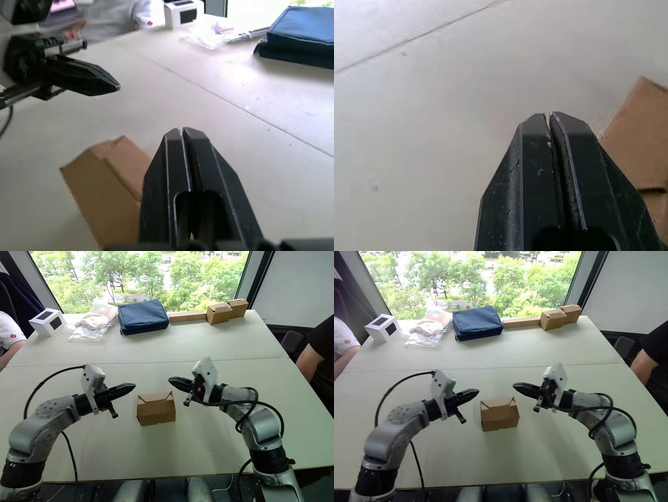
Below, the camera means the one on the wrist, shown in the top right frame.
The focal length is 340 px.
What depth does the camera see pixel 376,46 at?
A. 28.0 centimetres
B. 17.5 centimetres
A
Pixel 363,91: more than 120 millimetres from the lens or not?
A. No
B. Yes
B
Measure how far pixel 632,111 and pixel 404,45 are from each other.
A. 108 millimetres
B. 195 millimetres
B
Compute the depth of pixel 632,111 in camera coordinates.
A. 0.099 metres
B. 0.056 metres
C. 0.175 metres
C
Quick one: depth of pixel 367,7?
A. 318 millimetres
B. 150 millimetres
A
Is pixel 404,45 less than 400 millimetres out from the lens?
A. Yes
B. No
A
